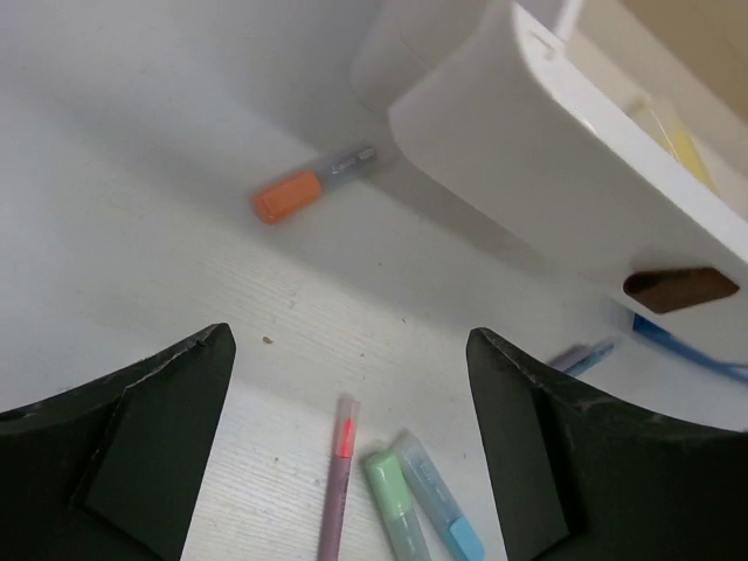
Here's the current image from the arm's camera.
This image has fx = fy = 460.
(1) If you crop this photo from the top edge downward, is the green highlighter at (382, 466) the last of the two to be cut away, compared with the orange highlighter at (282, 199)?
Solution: yes
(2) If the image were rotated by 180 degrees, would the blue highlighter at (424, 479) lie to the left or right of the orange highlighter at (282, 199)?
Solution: left
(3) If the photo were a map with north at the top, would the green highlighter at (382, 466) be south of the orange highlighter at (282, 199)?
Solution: yes
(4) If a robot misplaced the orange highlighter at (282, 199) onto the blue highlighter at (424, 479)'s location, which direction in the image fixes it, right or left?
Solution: left
